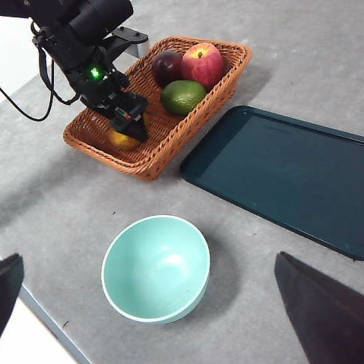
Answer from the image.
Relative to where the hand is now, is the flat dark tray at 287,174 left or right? Right.
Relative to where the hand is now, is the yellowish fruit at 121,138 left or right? Left.
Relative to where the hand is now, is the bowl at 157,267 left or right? Right.
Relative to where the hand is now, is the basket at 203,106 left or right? Right.
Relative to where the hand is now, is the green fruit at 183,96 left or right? Right.
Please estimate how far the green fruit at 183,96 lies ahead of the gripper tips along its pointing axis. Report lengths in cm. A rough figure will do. About 43 cm, forward only.
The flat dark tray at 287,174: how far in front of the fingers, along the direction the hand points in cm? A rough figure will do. Close to 31 cm.
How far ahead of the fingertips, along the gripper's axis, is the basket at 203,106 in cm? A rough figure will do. 39 cm or so.
